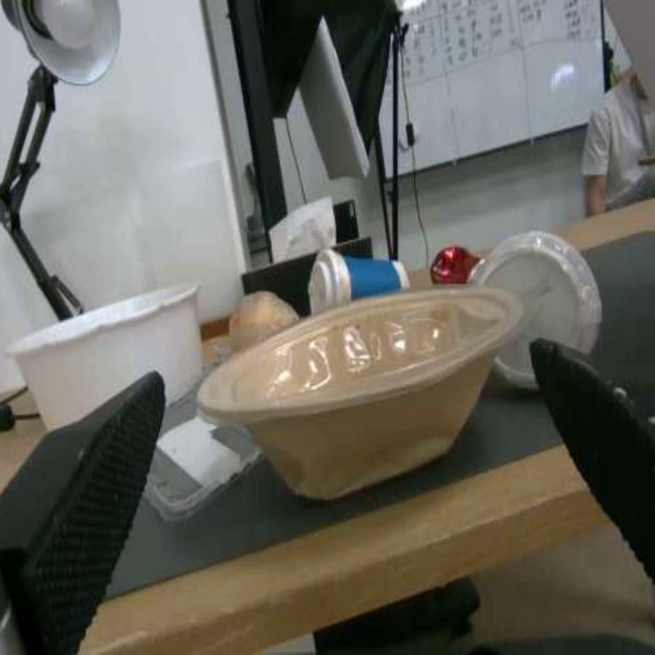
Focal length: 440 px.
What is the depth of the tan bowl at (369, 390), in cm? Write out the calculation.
Physical span ≈ 14.4 cm
Edge pixels: (254, 435), (514, 334)
Apparent span = √((514 − 254)² + (435 − 334)²) = 279 px
Distance = focal length × physical span ÷ apparent span = 440 × 14.4 ÷ 279 = 22.7 cm
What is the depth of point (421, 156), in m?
2.616
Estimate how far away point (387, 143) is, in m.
2.595
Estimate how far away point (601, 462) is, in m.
0.094
